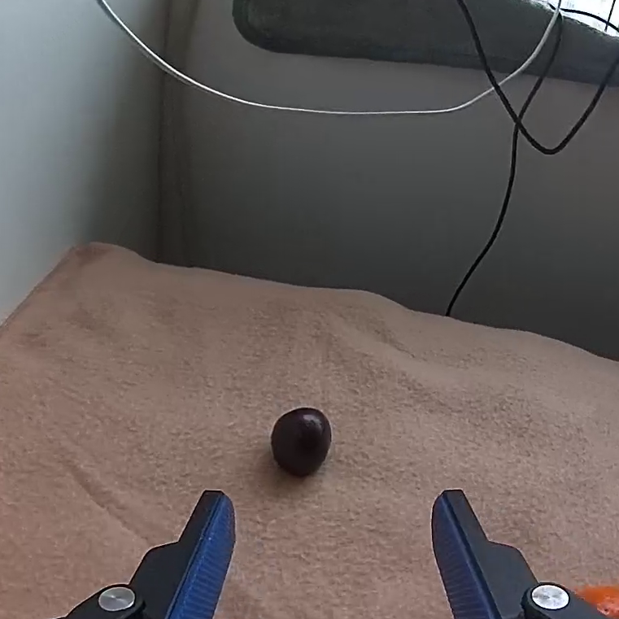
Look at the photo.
Input: open gripper how much for the dark plum near (301, 442) (cm)?
Output: roughly 2.3 centimeters
Input: Judging from the image, how far is the peach towel near (100, 403) from the dark plum near (301, 442) (cm)?
Output: roughly 8.5 centimeters
Input: Which object lies further away from the lens, the grey ledge near (425, 37) or the dark plum near (301, 442)?
Output: the grey ledge
Input: How much distance separates the camera from the peach towel near (100, 403) (cm)?
Output: roughly 18.8 centimeters
